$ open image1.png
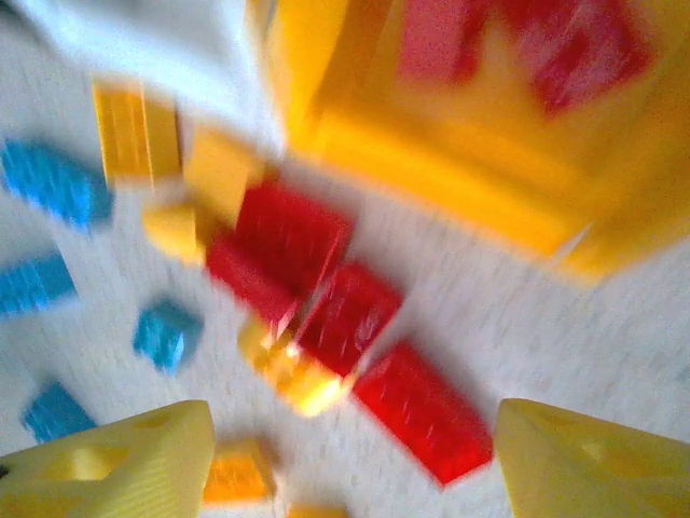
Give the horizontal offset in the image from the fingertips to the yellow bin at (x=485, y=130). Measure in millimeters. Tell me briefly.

About 51mm right, I think.

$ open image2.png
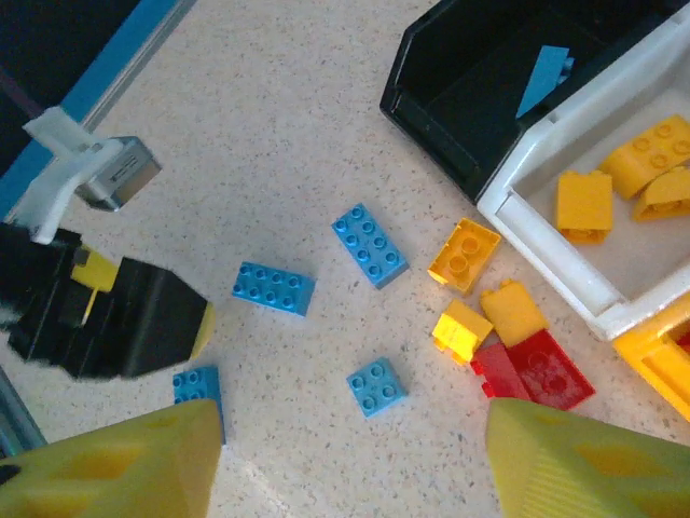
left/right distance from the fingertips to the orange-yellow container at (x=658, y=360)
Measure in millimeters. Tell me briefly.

Around 171mm right.

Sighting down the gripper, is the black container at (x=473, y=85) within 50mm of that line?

no

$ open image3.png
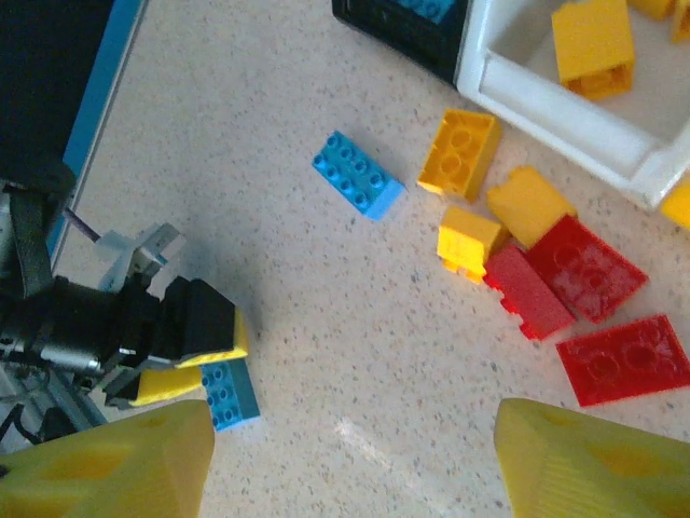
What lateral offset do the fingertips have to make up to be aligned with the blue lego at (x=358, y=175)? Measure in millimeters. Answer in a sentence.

It comes to 6mm right.

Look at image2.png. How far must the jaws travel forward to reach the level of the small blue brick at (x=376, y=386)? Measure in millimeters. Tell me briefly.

160mm in the pointing direction.

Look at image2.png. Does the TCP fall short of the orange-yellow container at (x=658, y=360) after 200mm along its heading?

no

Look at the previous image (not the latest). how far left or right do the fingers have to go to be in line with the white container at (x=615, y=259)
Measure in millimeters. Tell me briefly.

For the white container at (x=615, y=259): 182mm right.

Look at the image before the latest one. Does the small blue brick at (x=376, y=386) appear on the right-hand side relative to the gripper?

yes

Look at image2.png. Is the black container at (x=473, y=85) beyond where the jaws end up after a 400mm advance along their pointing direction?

no

